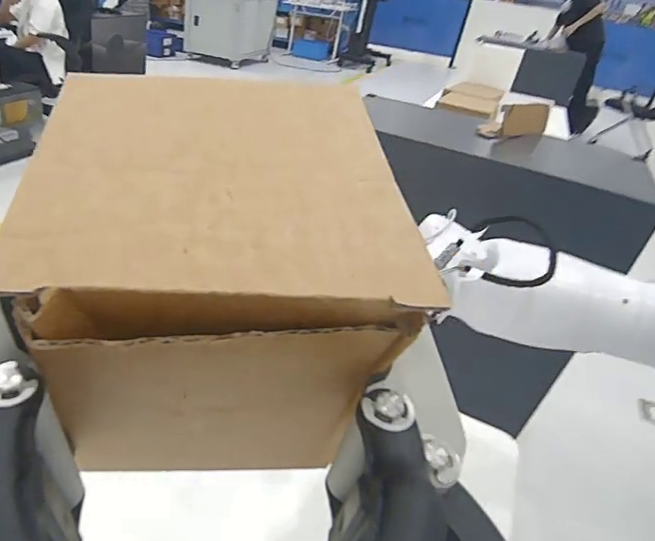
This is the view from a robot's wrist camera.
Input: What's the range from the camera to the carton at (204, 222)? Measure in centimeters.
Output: 8.7 centimeters.
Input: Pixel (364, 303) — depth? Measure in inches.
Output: 3.4 inches.
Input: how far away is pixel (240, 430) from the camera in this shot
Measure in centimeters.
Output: 11.5 centimeters.
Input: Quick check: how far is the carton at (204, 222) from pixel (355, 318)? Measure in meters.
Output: 0.033 meters.
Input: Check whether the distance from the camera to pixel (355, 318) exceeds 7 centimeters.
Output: Yes.
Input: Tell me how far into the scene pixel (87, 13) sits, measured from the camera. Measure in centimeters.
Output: 362.2 centimeters.
